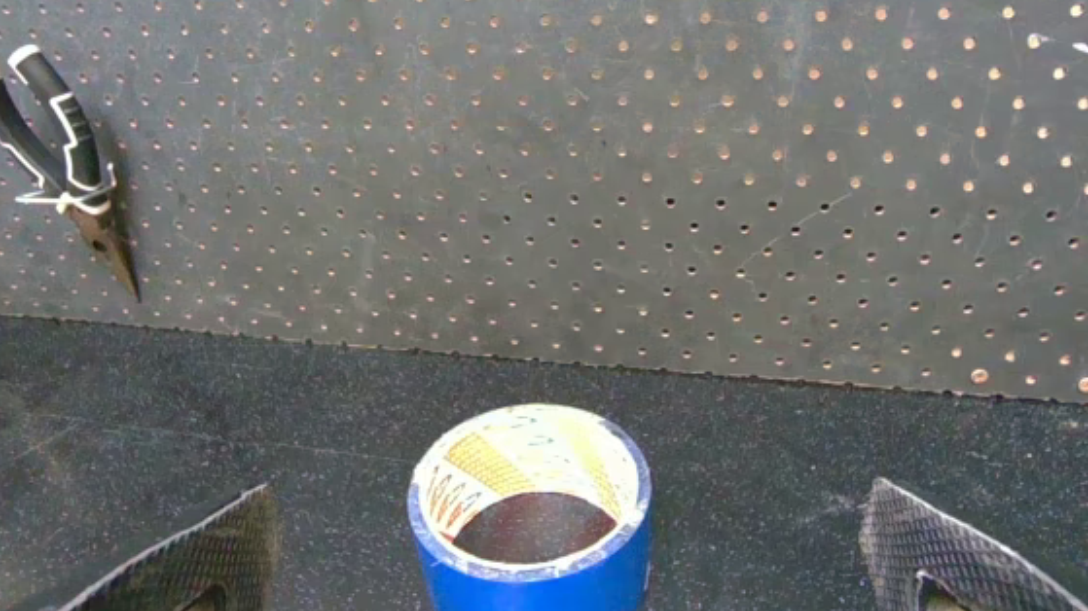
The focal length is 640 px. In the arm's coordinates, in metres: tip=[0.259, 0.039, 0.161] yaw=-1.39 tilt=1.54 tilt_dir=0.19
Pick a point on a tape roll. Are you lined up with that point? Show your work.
Tape roll: pixel (528, 501)
Going straight down, the gripper lands: below the image
Offset right in the image ≈ -0.029 m
Offset up in the image ≈ 0.141 m
Image right, in the arm's axes = (cos(yaw), sin(yaw)) = (cos(-1.39), sin(-1.39)) = (0.180, -0.984)
Image up, in the arm's axes = (-sin(yaw), cos(yaw)) = (0.984, 0.180)
Move = offset right * image right + offset up * image up = -0.029 * (0.180, -0.984) + 0.141 * (0.984, 0.180) = (0.134, 0.054) m
Goal = tip + move = (0.259, 0.039) + (0.134, 0.054) = (0.393, 0.093) m
Length of the move = sqrt(0.134^2 + 0.054^2) = 0.144 m
Lined up (within 0.02 m)? 0.144 >= 0.02, so no
